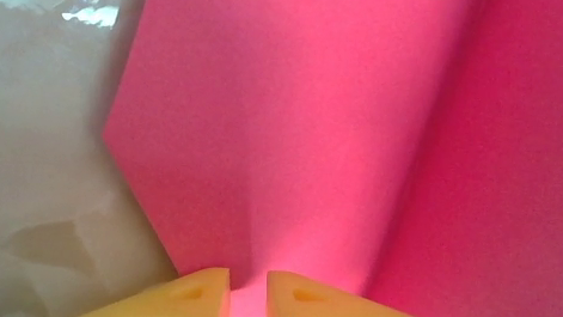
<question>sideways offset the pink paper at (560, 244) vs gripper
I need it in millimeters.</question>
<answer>59 millimeters right.</answer>
